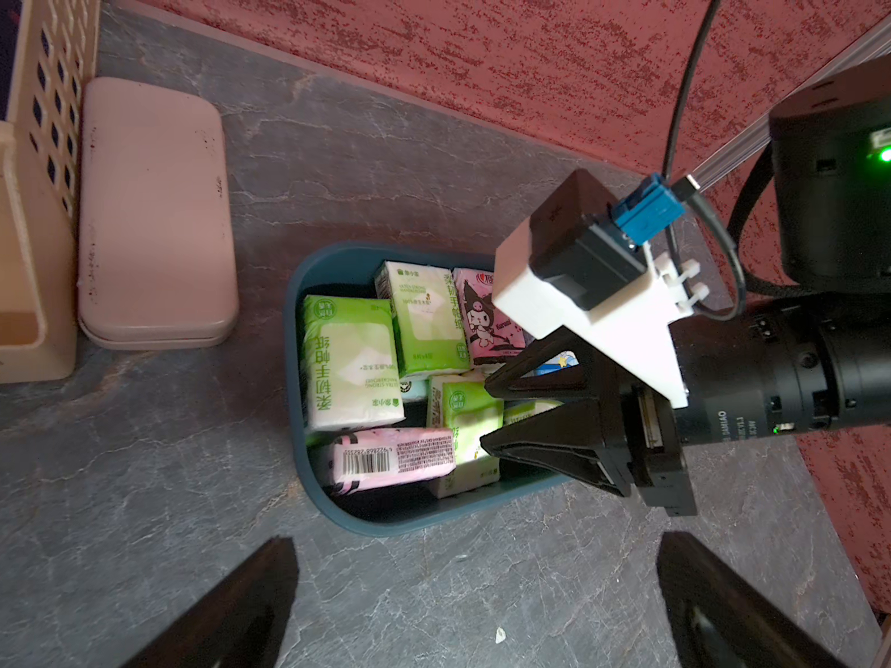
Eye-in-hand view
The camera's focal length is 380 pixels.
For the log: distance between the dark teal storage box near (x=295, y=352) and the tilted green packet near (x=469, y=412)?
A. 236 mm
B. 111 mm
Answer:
B. 111 mm
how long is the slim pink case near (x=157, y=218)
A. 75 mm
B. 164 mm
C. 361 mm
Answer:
B. 164 mm
